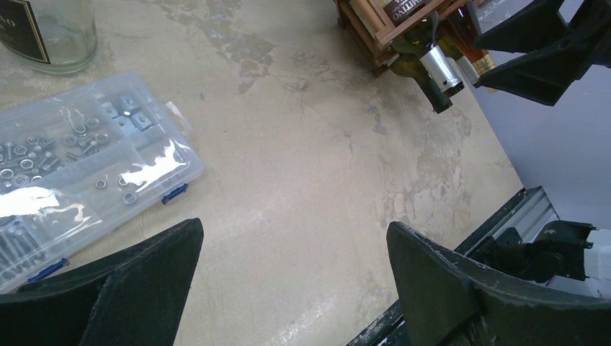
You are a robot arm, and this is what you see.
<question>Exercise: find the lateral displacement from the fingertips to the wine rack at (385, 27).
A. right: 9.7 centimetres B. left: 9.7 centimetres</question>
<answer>A. right: 9.7 centimetres</answer>
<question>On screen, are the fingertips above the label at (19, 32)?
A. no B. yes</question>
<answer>A. no</answer>
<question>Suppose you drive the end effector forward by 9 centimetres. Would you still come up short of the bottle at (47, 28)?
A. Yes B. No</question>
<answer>A. Yes</answer>
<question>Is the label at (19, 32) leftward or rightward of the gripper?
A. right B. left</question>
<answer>B. left</answer>
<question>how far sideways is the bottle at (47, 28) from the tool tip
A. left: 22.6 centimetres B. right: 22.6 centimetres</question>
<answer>A. left: 22.6 centimetres</answer>
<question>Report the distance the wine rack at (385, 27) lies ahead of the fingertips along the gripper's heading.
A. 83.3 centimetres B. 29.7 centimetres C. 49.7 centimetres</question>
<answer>B. 29.7 centimetres</answer>
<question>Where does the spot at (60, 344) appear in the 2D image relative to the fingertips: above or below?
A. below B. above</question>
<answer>A. below</answer>
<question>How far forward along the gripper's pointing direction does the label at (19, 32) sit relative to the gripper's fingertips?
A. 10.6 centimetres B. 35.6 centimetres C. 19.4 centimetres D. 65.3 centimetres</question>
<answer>C. 19.4 centimetres</answer>
